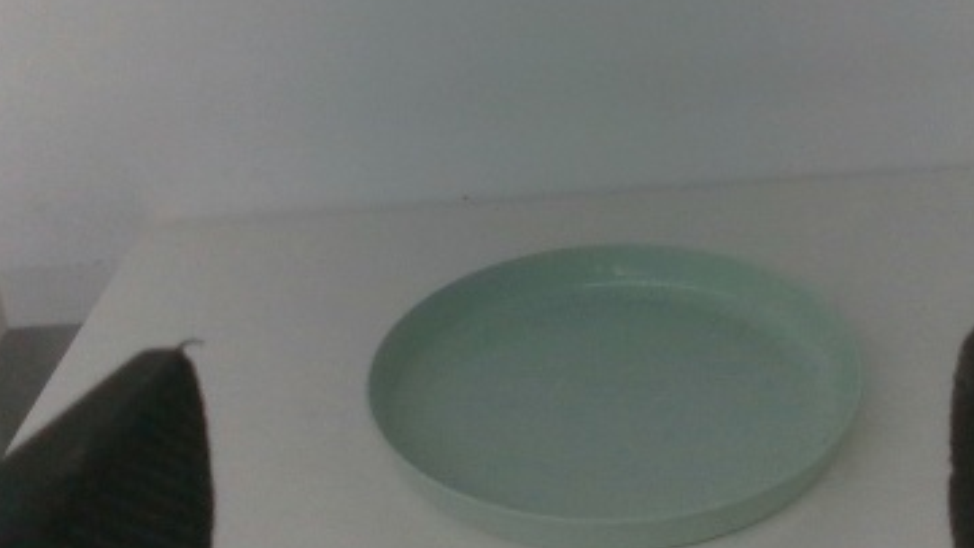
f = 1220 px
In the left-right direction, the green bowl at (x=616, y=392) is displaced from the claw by 25 mm right.
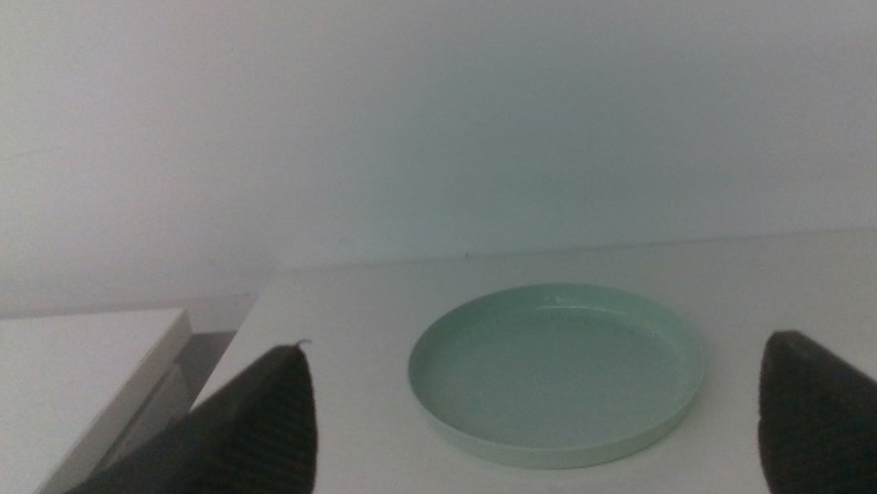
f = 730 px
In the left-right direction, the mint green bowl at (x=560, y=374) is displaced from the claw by 25 mm right.
